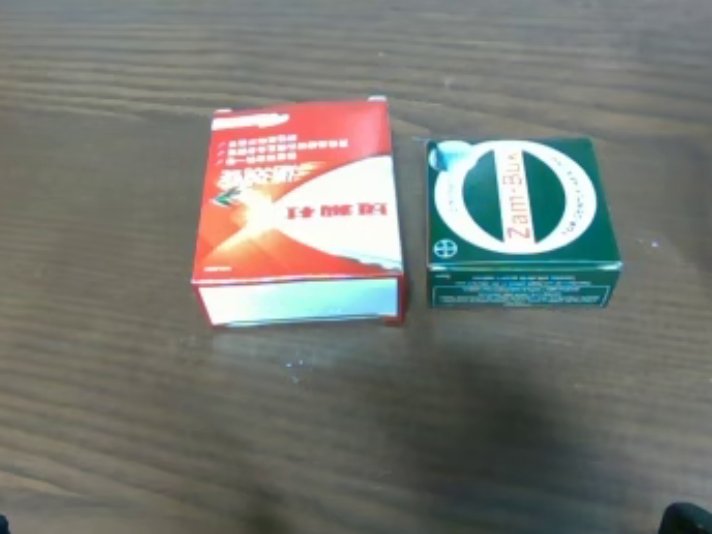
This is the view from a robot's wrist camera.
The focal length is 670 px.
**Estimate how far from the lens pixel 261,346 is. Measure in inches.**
9.4 in.

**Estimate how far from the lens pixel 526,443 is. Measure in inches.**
8.3 in.

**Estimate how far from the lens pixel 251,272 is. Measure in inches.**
8.8 in.

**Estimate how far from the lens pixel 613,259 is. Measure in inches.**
8.8 in.

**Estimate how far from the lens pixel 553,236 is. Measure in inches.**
9.1 in.

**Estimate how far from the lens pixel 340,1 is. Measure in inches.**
14.7 in.

